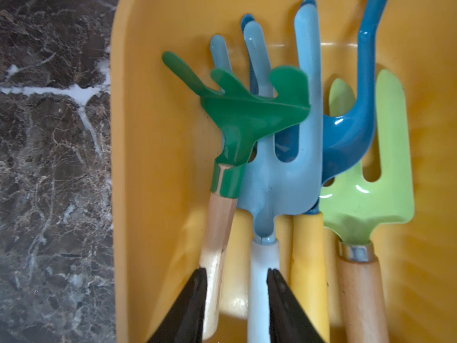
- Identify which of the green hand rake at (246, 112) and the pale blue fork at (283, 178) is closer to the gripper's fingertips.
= pale blue fork
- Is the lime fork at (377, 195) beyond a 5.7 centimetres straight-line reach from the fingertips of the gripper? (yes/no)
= Yes
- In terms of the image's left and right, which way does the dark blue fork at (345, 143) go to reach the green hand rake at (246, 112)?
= left
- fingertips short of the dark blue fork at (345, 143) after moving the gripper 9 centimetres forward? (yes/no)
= No
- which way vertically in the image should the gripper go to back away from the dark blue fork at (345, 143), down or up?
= down
